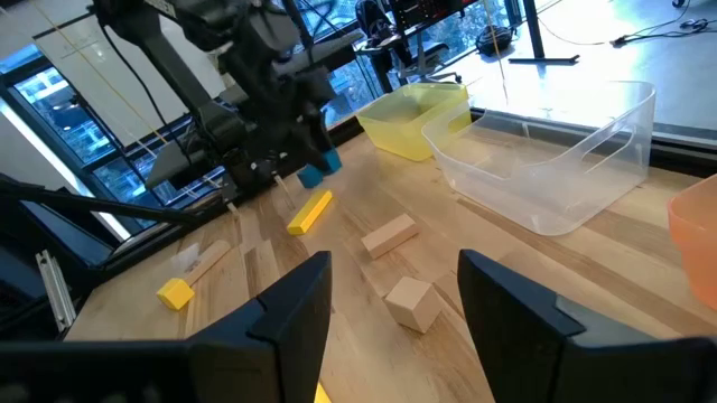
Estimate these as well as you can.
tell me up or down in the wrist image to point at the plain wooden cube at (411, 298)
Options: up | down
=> down
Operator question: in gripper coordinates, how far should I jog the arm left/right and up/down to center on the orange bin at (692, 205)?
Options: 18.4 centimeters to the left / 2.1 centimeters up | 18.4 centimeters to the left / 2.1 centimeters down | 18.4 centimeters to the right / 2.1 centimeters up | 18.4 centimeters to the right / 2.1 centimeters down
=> 18.4 centimeters to the right / 2.1 centimeters down
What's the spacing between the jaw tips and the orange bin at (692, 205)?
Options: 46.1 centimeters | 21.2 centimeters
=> 21.2 centimeters
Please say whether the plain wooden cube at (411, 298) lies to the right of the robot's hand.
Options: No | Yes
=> Yes
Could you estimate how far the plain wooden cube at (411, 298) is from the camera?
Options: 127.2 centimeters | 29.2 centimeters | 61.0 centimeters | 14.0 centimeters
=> 29.2 centimeters
